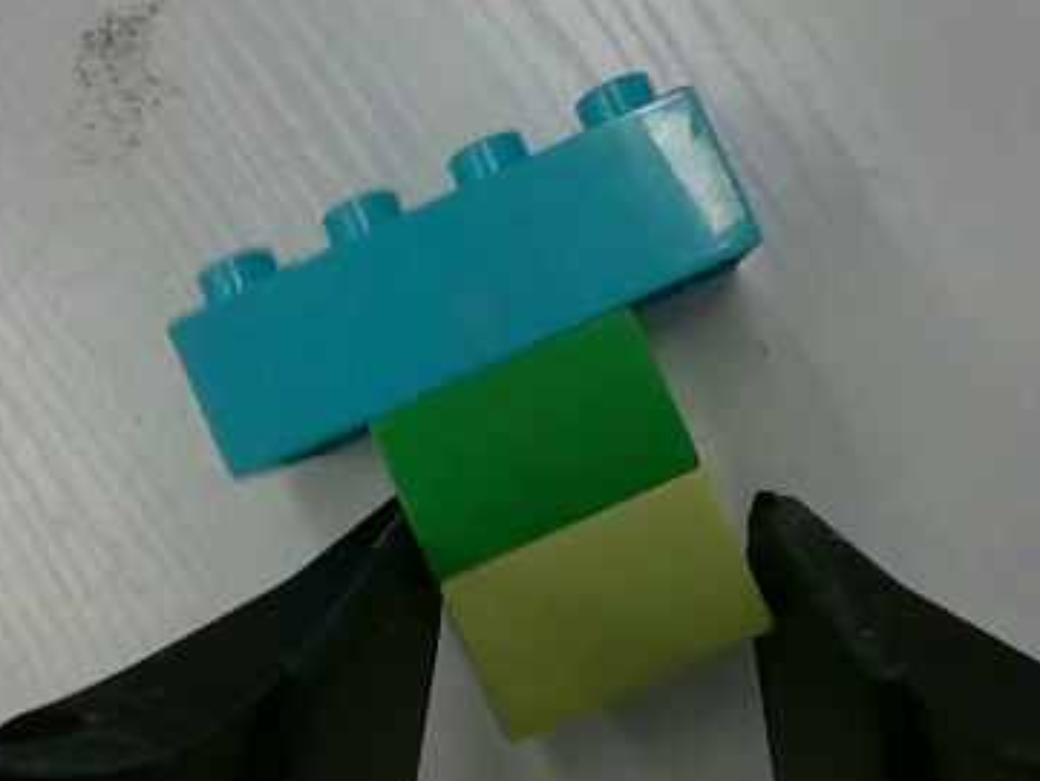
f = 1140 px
Ignore everything else; how wide is the yellow-green brick at (632, 595)? [m] Reply in plain English.
Answer: Something like 0.019 m.
wondering how long the yellow-green brick at (632, 595) is
[m] Reply in plain English.
Answer: Roughly 0.031 m at its longest.
What's the camera's distance to the teal lego at (560, 234)? [m] Reply in plain English.
Answer: 0.123 m or so.
Say how far the yellow-green brick at (632, 595) is from the teal lego at (560, 234). [m] Reply in plain English.
Answer: It comes to 0.040 m.
From this vantage point, how far off is the yellow-green brick at (632, 595)? [m] Reply in plain English.
Answer: Close to 0.123 m.
